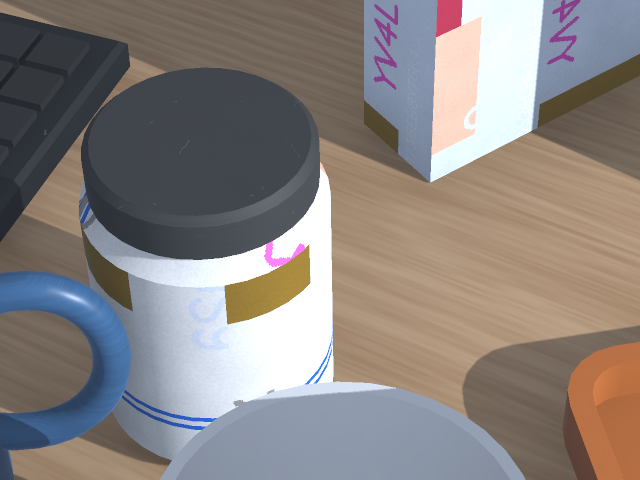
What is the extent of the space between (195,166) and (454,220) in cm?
14.5

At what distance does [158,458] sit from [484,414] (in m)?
0.09

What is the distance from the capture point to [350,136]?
0.58 m

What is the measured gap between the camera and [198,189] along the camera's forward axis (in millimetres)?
424

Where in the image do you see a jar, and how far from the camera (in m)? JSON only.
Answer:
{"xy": [208, 246], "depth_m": 0.423}

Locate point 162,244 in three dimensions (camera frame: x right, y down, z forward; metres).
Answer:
(-0.038, 0.001, 0.423)

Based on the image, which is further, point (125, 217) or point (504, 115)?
point (504, 115)

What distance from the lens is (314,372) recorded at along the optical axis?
1.556 ft

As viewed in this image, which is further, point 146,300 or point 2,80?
point 2,80

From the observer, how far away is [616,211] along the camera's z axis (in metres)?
0.56

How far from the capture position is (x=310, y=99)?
59.8 centimetres

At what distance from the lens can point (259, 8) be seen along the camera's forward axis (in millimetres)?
634

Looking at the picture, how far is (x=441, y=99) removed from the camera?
54.4cm

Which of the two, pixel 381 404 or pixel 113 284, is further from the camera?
pixel 113 284

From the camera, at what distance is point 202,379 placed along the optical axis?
17.84 inches

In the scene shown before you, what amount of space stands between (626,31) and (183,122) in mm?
200

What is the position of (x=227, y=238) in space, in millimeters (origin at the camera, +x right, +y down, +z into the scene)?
(-22, 0, 422)

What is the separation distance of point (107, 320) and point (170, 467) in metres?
0.08
